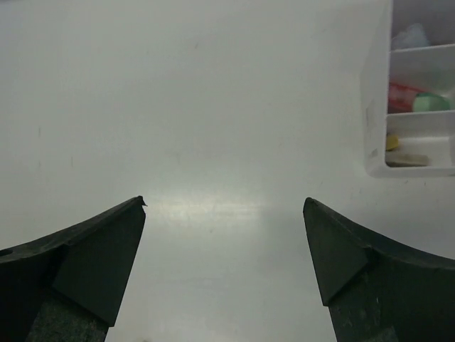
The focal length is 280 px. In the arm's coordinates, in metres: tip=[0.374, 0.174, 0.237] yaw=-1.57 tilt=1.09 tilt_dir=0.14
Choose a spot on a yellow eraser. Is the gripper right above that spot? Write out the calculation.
Yellow eraser: at (392, 142)
Going straight down, the gripper lands at: (276, 216)
Offset right in the image: about 0.141 m
Offset up in the image: about 0.084 m
Image right, in the arm's axes = (cos(yaw), sin(yaw)) = (cos(-1.57), sin(-1.57)) = (0.001, -1.000)
Image up, in the arm's axes = (-sin(yaw), cos(yaw)) = (1.000, 0.001)
Move = offset right * image right + offset up * image up = 0.141 * (0.001, -1.000) + 0.084 * (1.000, 0.001) = (0.084, -0.141) m
Goal = tip + move = (0.374, 0.174) + (0.084, -0.141) = (0.458, 0.033) m
Length of the move = sqrt(0.084^2 + (-0.141)^2) = 0.164 m
Lined up (within 0.02 m)? 0.164 >= 0.02, so no
